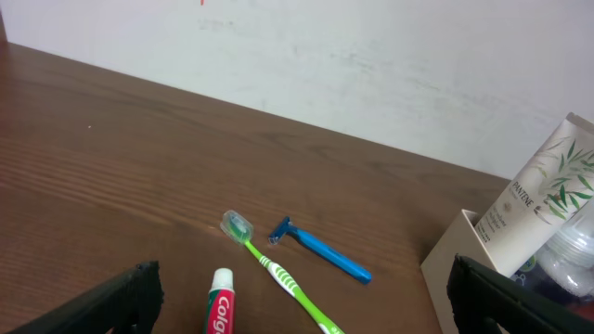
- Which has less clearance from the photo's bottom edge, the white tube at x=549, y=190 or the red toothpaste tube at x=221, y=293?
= the red toothpaste tube
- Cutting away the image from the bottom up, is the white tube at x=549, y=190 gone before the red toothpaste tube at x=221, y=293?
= no
